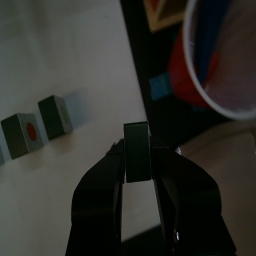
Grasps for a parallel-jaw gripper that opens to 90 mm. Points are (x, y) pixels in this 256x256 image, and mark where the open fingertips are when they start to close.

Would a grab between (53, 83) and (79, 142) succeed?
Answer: Yes

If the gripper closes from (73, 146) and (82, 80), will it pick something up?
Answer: No

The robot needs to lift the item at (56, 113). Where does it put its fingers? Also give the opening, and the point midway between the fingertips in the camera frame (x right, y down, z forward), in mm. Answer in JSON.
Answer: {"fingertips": [[52, 84], [67, 151]], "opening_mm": 69, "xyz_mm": [-92, -10, 207]}

